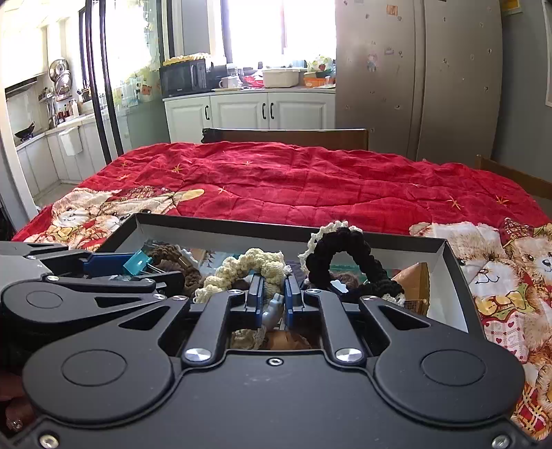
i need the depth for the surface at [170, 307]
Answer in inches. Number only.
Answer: 3.1
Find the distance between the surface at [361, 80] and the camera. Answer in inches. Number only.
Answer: 42.1
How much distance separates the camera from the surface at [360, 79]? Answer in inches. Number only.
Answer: 42.1
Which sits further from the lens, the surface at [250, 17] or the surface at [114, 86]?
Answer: surface at [250, 17]
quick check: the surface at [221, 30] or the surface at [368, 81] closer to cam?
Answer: surface at [368, 81]
